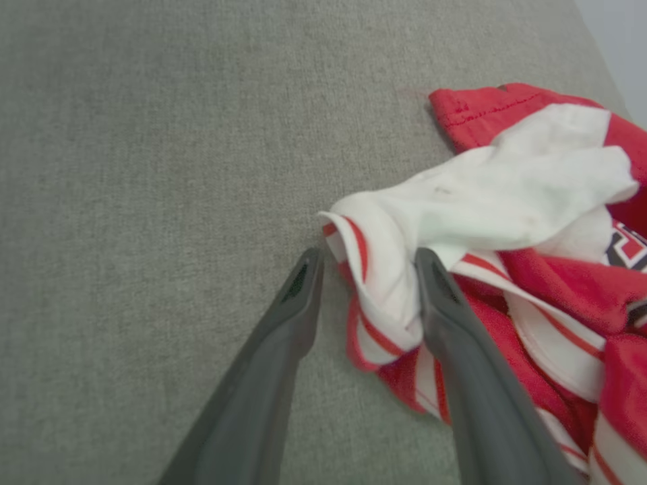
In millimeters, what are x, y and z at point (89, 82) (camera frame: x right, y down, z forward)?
(-87, -60, 130)

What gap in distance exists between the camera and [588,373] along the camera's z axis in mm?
118

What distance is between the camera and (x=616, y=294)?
0.110 m

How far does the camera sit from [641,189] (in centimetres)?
13.9

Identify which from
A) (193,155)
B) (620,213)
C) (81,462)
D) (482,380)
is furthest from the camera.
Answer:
(620,213)

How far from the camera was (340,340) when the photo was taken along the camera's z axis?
0.117 metres

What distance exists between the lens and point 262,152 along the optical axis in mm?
133

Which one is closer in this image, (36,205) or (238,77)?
(36,205)

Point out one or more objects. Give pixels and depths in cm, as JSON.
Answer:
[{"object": "garment", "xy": [542, 182], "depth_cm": 10.4}]

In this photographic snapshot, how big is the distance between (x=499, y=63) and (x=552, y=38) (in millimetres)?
103

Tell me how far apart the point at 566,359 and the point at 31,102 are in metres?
0.223

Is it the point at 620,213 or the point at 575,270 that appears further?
the point at 620,213

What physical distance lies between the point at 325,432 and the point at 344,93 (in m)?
0.136

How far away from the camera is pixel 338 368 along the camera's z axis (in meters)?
0.114

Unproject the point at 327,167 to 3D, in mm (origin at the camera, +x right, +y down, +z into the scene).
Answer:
(2, -31, 136)

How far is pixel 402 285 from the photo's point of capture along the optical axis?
0.091 meters

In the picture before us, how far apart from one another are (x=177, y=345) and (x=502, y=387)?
9.4 centimetres

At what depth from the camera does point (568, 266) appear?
0.115m
